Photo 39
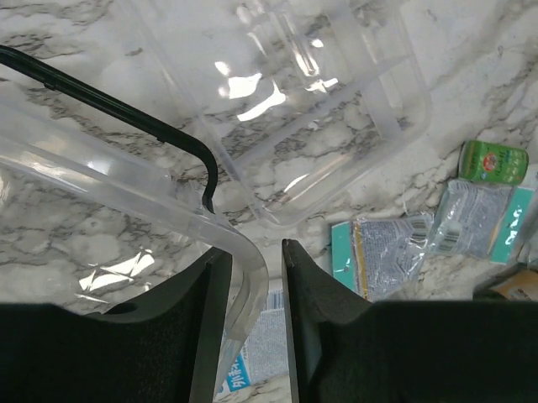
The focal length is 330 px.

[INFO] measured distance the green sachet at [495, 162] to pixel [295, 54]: 0.195 meters.
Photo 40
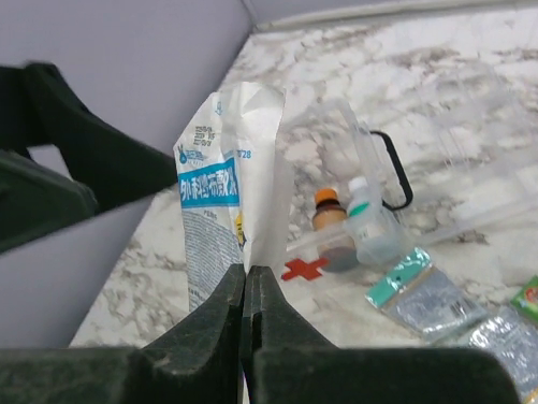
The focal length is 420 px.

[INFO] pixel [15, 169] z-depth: 0.162 meters.
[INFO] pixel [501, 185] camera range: 0.447 meters.
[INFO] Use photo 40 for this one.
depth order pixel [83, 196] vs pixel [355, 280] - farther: Pixel [355, 280].
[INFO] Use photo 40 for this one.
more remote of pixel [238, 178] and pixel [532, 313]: Pixel [532, 313].
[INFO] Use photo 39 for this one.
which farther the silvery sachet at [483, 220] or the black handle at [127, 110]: The silvery sachet.
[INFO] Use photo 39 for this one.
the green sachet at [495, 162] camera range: 0.279 meters.
